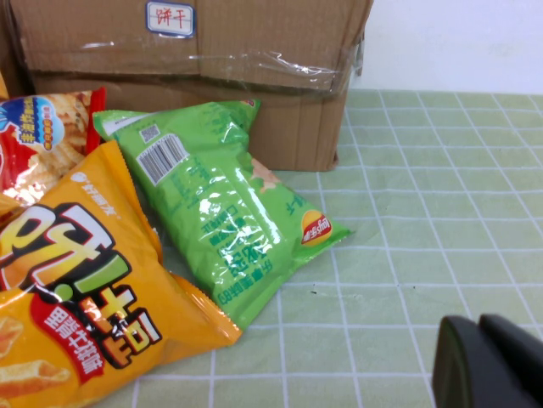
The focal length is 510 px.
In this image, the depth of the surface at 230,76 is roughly 43.2cm.
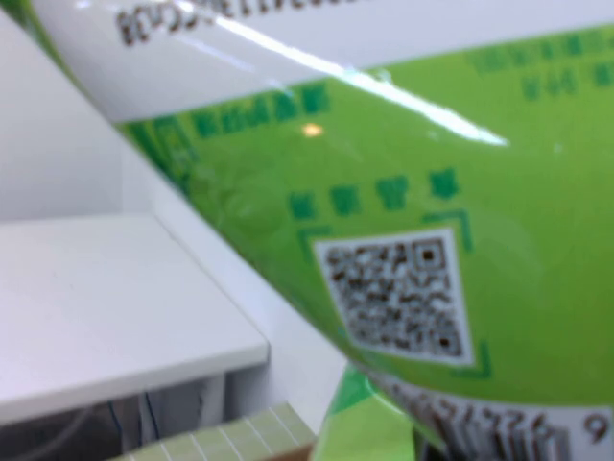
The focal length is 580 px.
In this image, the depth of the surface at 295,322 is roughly 85.3cm.
